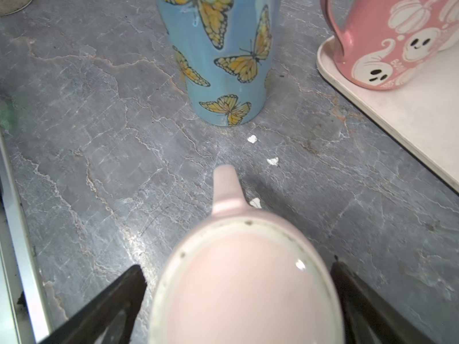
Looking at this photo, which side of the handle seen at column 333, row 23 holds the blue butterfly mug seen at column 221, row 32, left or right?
Left

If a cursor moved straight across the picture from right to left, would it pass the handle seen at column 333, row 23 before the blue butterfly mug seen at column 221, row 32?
Yes

